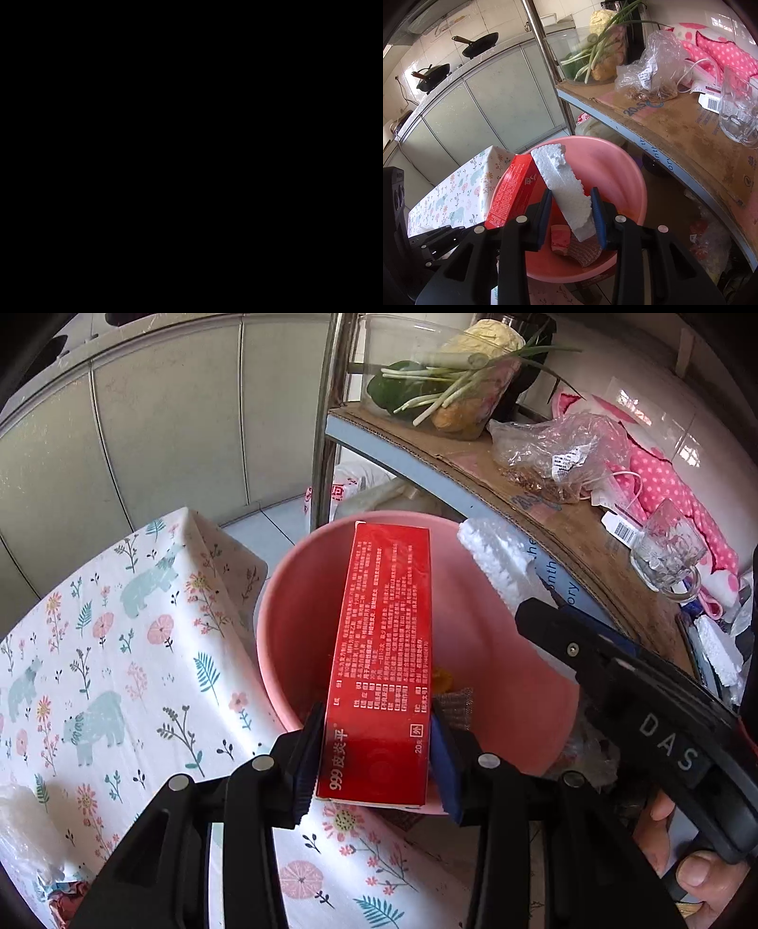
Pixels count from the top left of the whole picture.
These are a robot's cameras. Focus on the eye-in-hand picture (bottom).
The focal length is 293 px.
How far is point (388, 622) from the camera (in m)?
0.12
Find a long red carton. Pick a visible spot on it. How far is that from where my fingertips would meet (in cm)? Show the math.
Where the fingertips would meet: pixel (376, 711), depth ≈ 13.1 cm
Long red carton: pixel (387, 645), depth ≈ 11.9 cm
Ahead = object depth − fingertip depth = 11.9 − 13.1 = -1.2 cm
Right of the fingertips ≈ 0.4 cm
Down from the fingertips ≈ -3.1 cm
Straight-line distance = √(ahead² + right² + down²) = √((-1.2)² + 0.4² + (-3.1)²) = 3.3 cm
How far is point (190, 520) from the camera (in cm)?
19.6
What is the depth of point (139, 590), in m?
0.16
